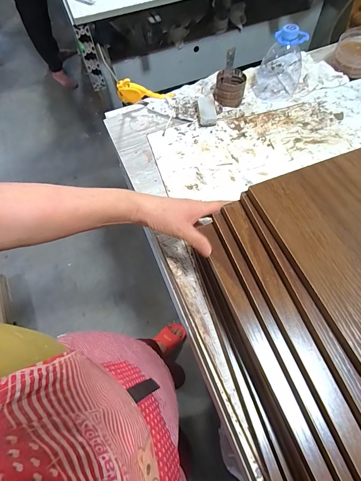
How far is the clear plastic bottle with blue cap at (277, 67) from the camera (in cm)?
59.8
